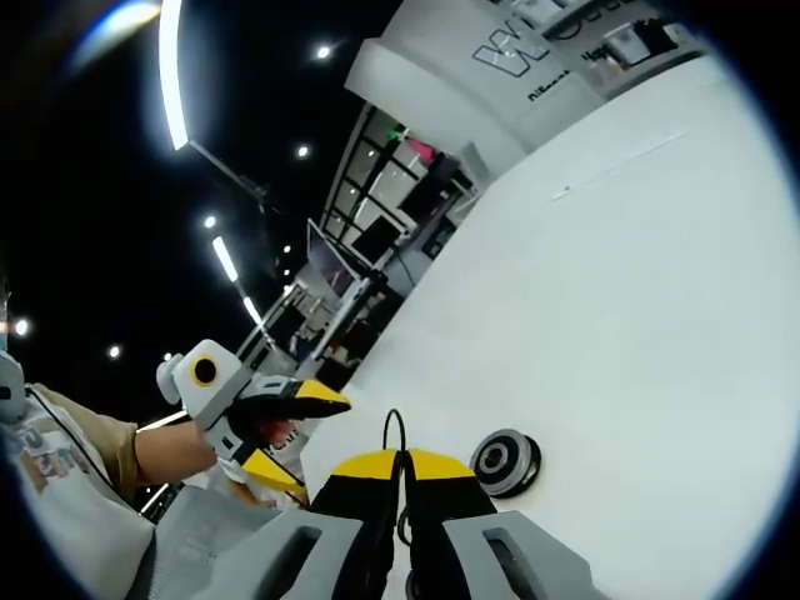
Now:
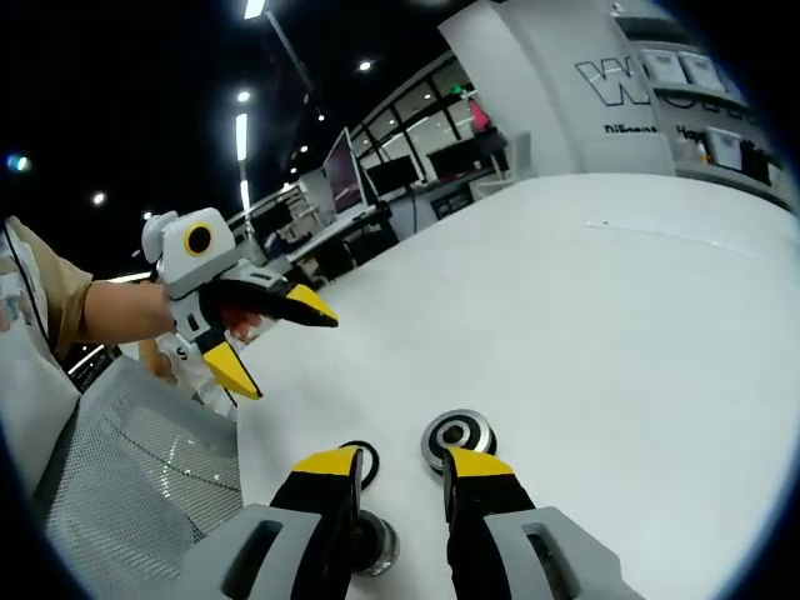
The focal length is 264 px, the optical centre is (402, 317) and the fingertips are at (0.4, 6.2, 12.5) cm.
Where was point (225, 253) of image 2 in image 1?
[234, 375]
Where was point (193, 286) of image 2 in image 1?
[218, 413]
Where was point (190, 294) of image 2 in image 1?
[219, 420]
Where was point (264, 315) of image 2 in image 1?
[292, 419]
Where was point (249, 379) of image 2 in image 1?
[287, 474]
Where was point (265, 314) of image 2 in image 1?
[292, 417]
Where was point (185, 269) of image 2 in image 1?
[204, 400]
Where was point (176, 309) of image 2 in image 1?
[211, 436]
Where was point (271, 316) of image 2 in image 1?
[298, 418]
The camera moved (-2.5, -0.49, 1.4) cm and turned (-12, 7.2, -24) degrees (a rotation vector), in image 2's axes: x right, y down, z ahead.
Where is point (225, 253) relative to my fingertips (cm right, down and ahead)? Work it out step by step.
Same point in image 1: (234, 375)
Lens distortion: too large to triangulate
Estimated depth: about 19.2 cm
Right of the camera: about -15.8 cm
Down from the camera: about -5.8 cm
From the fingertips = (right, down, depth) - fingertips = (-15.8, -5.8, 19.2) - (0.4, 6.2, 12.5) = (-16.2, -12.0, 6.7) cm
Between the fingers? no
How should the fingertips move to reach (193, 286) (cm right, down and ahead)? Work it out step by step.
Same point in image 1: (218, 413)
Lens distortion: too large to triangulate
Estimated depth: about 17.3 cm
Right of the camera: about -18.0 cm
Down from the camera: about -2.7 cm
From the fingertips = (right, down, depth) - fingertips = (-18.0, -2.7, 17.3) - (0.4, 6.2, 12.5) = (-18.4, -8.9, 4.8) cm
Between the fingers? no
